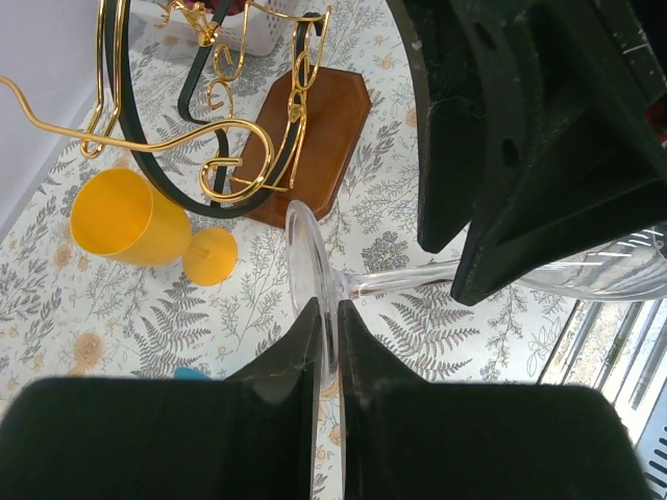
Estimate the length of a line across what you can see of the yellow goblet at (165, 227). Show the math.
Actual span ≈ 17.9 cm
Opposite edges: (75, 201), (236, 248)
Apparent span = √((236 − 75)² + (248 − 201)²) = 168 px
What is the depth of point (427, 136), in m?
0.15
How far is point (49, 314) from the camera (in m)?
0.54
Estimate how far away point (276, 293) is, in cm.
46.7
